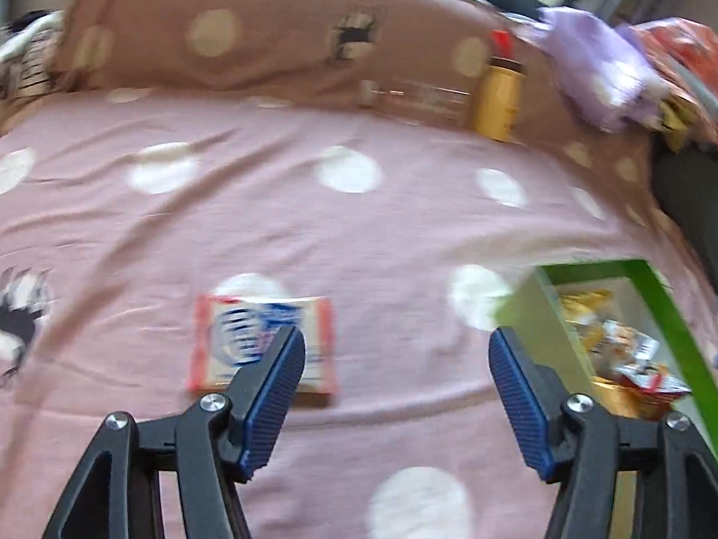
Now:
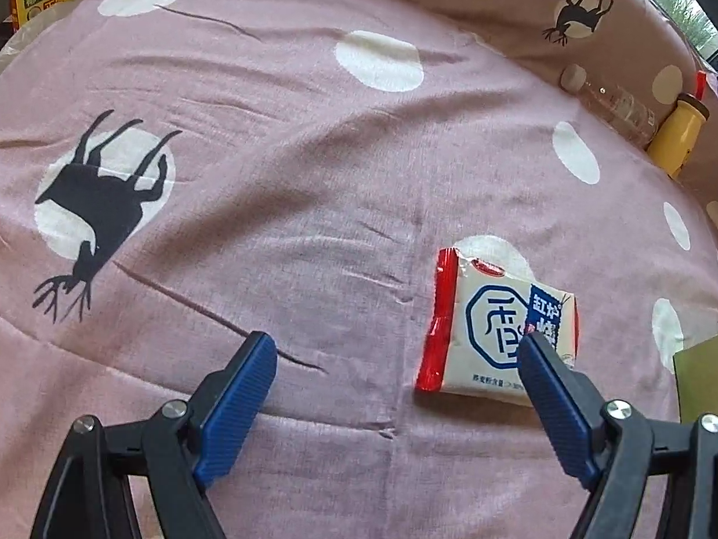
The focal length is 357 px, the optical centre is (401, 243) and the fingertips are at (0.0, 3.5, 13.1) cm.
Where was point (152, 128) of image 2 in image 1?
[33, 272]
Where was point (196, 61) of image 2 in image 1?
[47, 217]
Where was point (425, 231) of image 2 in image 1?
[190, 287]
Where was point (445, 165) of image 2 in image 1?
[206, 233]
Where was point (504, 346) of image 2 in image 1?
[240, 351]
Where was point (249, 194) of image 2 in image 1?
[82, 299]
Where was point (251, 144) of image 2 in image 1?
[84, 265]
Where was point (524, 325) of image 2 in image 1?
[259, 333]
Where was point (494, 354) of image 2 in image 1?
[231, 358]
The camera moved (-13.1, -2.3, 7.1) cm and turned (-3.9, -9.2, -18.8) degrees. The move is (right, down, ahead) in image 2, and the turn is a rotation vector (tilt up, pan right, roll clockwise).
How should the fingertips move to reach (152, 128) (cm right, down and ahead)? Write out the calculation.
Same point in image 1: (33, 272)
Lens distortion: too large to triangulate
Depth: about 13.8 cm
Right of the camera: about -12.3 cm
Down from the camera: about -5.7 cm
From the fingertips = (right, down, depth) - fingertips = (-12.3, -5.7, 13.8) - (0.0, 3.5, 13.1) = (-12.3, -9.2, 0.7) cm
Between the fingers? no
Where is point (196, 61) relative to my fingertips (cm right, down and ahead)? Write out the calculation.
Same point in image 1: (47, 217)
Lens distortion: too large to triangulate
Depth: about 16.6 cm
Right of the camera: about -12.1 cm
Down from the camera: about -10.8 cm
From the fingertips = (right, down, depth) - fingertips = (-12.1, -10.8, 16.6) - (0.0, 3.5, 13.1) = (-12.1, -14.3, 3.5) cm
Between the fingers? no
